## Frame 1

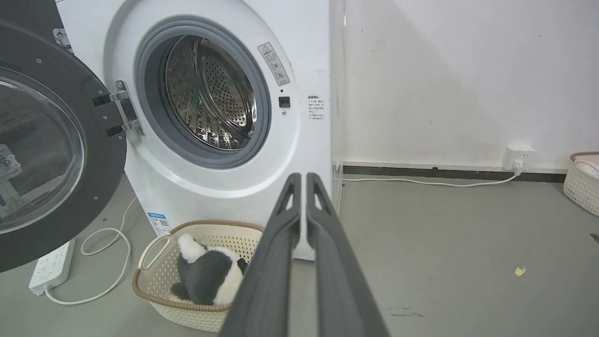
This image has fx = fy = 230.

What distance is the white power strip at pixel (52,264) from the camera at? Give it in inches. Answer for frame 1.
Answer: roughly 28.2 inches
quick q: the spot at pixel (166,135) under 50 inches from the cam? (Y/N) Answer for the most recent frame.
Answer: Y
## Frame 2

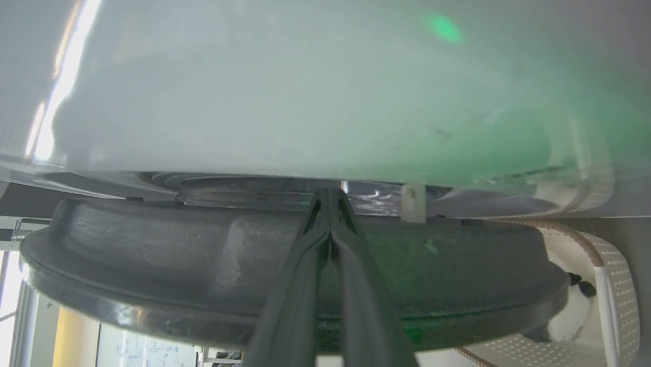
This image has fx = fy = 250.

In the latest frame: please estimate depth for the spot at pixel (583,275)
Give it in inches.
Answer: roughly 14.0 inches
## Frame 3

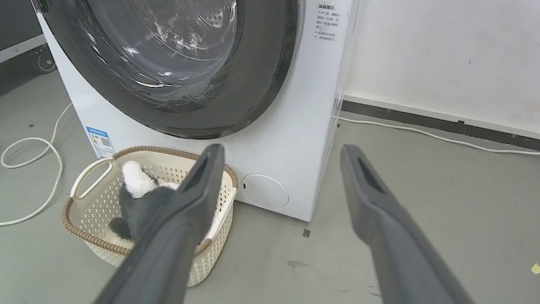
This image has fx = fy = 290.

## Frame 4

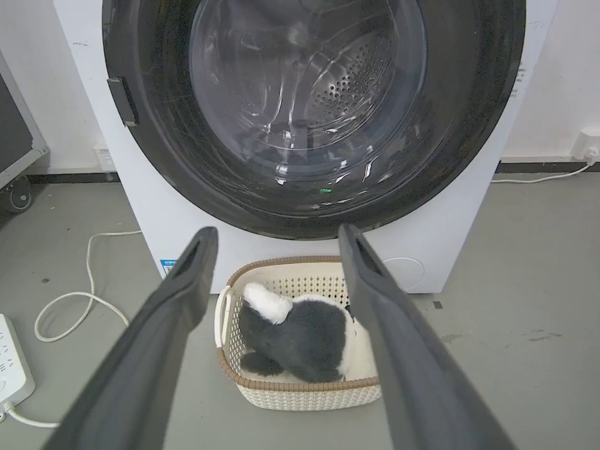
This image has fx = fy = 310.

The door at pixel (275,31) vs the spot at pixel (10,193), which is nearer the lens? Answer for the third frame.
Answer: the door at pixel (275,31)
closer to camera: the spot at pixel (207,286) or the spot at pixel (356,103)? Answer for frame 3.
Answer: the spot at pixel (207,286)
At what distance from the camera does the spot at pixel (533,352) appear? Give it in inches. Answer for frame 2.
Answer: roughly 15.2 inches
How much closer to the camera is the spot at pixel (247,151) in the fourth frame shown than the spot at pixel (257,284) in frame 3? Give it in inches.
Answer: 4.5 inches
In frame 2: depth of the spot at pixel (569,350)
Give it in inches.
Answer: roughly 14.0 inches
